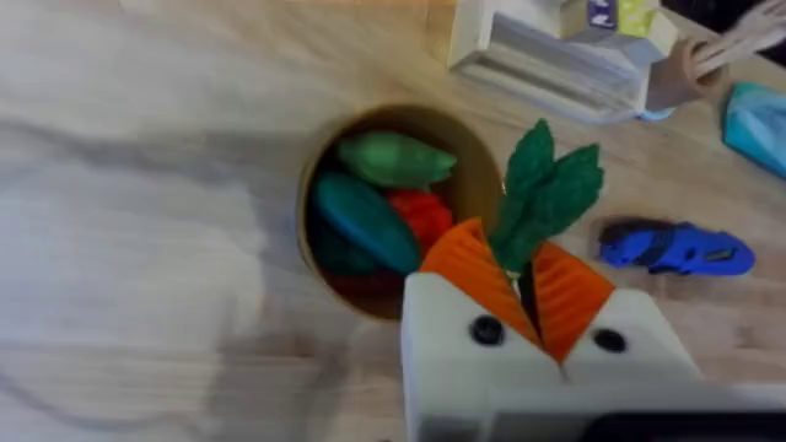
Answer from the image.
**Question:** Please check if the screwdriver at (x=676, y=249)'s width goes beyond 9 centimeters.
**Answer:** Nope

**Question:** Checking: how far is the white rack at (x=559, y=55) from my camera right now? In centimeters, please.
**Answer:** 38.6 centimeters

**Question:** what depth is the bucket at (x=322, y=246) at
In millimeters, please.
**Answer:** 279 millimeters

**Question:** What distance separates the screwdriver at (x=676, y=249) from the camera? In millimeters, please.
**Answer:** 450 millimeters

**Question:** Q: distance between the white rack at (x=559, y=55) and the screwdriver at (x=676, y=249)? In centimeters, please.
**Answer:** 23.1 centimeters

